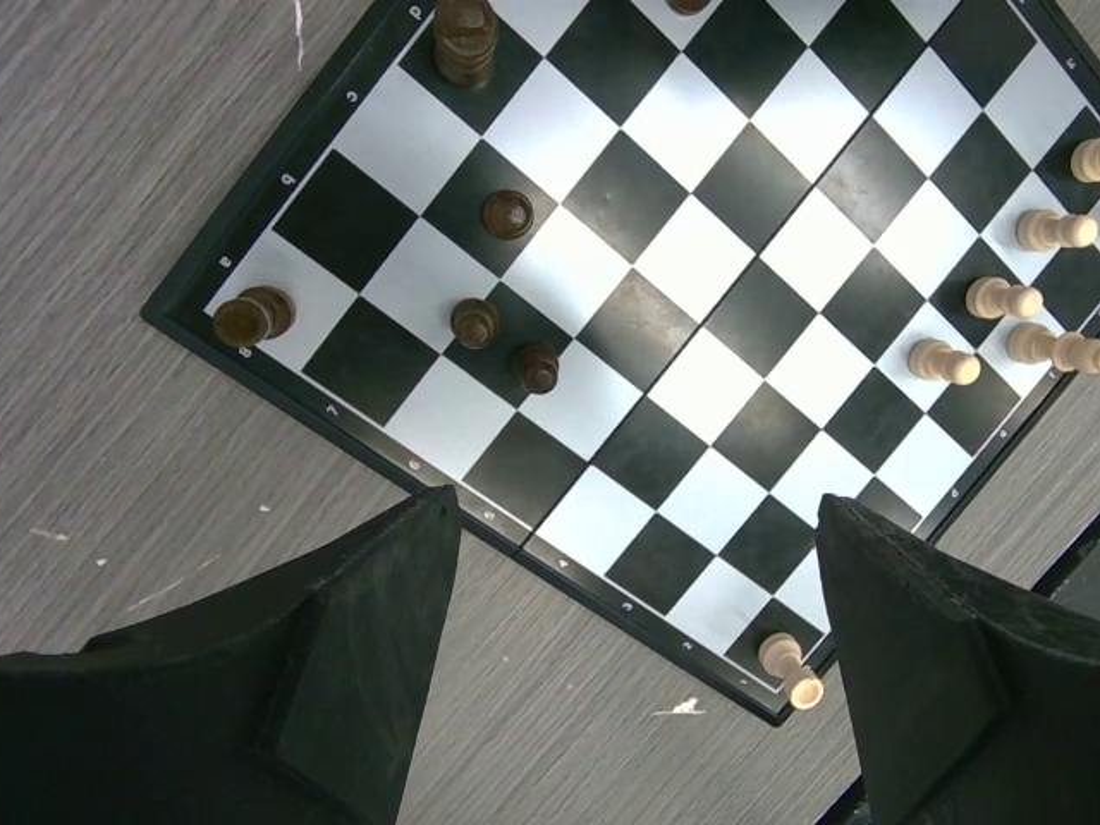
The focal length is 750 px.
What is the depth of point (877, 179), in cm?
26.6
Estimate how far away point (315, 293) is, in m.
0.234
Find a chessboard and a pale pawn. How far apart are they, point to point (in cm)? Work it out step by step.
Chessboard: at (777, 162), depth ≈ 25.7 cm
Pale pawn: at (999, 299), depth ≈ 27.3 cm
Difference in the image plane ≈ 9.6 cm
Depth difference = 27.3 − 25.7 = 1.6 cm
Total distance = √(difference in the image plane² + depth difference²) = √(9.6² + 1.6²) = 9.7 cm
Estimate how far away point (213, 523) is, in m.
0.259
